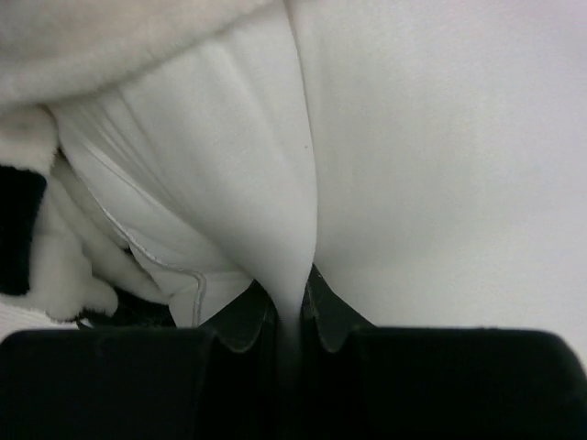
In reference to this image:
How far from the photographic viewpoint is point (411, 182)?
0.16 meters

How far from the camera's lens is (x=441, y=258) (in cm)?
17.1

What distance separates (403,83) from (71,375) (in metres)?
0.16

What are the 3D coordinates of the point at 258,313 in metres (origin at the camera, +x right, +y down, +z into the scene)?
(-0.007, 0.023, 0.091)

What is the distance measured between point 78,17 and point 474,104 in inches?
6.23

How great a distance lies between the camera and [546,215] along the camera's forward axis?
0.579 ft

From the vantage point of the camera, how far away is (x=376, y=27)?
0.486ft

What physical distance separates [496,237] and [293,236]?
0.363ft

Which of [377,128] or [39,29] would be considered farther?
[377,128]

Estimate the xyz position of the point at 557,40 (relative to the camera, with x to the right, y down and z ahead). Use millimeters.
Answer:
(126, -85, 167)

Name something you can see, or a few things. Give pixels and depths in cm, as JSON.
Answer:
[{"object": "plain white pillow", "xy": [412, 165], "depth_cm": 16.3}]

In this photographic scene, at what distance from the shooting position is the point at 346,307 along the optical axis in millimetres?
94

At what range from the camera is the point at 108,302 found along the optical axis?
0.446ft

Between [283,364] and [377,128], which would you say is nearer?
[283,364]

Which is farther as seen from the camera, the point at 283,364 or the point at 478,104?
the point at 478,104

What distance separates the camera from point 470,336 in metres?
0.03

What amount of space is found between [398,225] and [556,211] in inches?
3.26

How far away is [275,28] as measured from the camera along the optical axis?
0.13m
